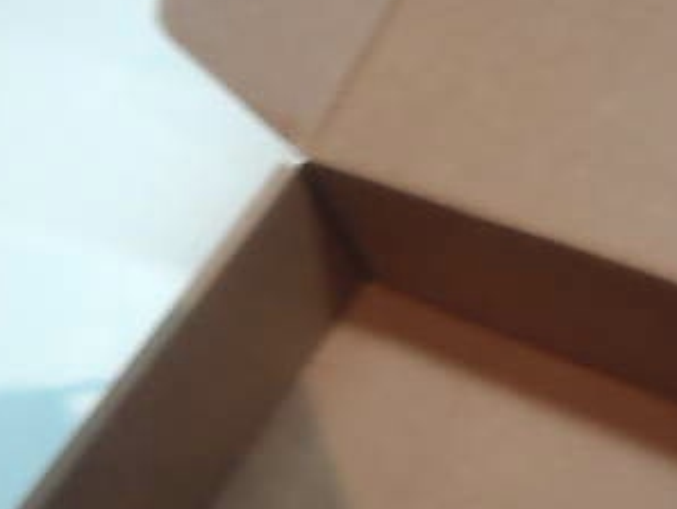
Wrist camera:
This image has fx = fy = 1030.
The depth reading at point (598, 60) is 11.3 in.
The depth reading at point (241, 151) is 16.1 in.
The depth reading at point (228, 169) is 16.0 in.
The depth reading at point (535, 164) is 11.0 in.
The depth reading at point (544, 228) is 10.5 in.
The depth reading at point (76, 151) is 17.4 in.
